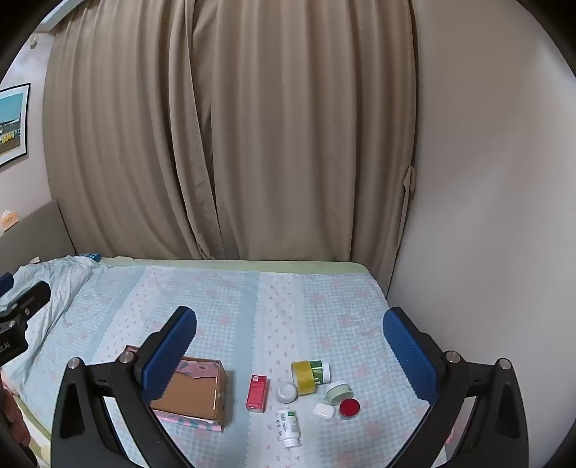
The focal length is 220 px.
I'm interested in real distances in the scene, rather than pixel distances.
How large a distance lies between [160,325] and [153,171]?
2.169ft

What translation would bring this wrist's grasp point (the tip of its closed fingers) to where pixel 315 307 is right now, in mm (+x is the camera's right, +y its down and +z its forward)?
(98, 193, 647)

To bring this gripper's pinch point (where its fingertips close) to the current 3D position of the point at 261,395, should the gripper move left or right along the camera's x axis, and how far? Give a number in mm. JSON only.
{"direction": "left", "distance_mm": 69}

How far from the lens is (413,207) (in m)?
0.835

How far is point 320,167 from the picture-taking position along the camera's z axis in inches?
32.32

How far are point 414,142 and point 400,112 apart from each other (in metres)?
0.164

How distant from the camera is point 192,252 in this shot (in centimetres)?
103.9

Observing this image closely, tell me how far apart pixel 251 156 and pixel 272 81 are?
307 millimetres

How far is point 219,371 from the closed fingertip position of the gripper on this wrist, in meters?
0.467

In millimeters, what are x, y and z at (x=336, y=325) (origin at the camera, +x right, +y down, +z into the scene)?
(161, 275, 705)

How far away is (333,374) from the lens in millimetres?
542

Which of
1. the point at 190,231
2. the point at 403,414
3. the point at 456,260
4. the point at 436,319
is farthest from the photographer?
the point at 190,231

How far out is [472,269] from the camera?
48.9 cm

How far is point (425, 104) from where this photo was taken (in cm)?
60.5

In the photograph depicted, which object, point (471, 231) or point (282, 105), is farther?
point (282, 105)

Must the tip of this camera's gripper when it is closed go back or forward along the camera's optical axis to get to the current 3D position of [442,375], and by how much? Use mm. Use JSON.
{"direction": "back", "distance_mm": 73}

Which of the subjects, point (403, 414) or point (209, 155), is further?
point (209, 155)

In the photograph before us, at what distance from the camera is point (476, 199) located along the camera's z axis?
45.6 centimetres

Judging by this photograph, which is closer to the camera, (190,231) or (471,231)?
(471,231)

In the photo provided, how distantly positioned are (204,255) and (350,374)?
860 millimetres

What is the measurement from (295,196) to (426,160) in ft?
1.819

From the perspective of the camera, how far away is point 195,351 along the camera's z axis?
1.937ft

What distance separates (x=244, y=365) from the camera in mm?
568

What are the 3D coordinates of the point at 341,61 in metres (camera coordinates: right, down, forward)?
(0.183, -0.634, 0.558)

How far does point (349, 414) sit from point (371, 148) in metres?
0.884

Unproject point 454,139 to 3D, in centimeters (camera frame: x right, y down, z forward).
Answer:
(53.5, -33.6, 50.4)

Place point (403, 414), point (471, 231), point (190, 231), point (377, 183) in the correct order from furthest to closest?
point (190, 231), point (377, 183), point (471, 231), point (403, 414)
